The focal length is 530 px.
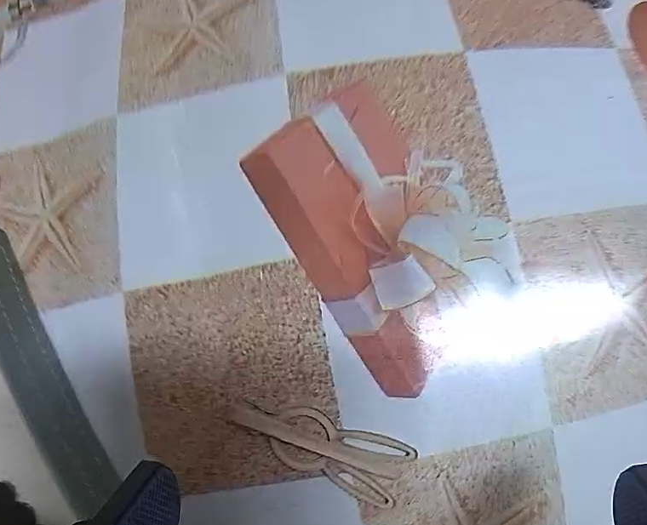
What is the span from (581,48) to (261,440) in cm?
18.0

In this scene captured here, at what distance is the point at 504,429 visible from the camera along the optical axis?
0.475 feet

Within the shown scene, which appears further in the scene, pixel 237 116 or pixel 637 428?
pixel 237 116

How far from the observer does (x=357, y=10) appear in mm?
180

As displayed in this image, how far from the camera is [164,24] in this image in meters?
0.186

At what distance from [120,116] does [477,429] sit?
0.162 meters

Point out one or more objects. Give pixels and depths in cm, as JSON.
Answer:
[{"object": "hair clip", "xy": [334, 445], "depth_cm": 14.6}, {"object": "tray", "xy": [48, 364], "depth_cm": 15.0}, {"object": "table", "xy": [559, 178], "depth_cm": 16.1}]

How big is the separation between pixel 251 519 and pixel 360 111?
0.134 meters

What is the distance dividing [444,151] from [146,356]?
0.115 meters

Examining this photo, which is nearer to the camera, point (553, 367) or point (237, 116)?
point (553, 367)

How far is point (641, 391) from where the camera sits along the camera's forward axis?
0.470ft

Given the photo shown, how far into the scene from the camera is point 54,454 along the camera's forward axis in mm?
122

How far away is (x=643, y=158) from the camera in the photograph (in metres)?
0.161

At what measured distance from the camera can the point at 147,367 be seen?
0.513 ft

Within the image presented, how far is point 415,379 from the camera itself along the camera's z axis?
0.150 metres

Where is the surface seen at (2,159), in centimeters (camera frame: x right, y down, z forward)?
(-12.7, -4.3, 17.7)

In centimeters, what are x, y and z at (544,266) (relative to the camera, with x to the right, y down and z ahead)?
(6.9, 0.0, 15.5)
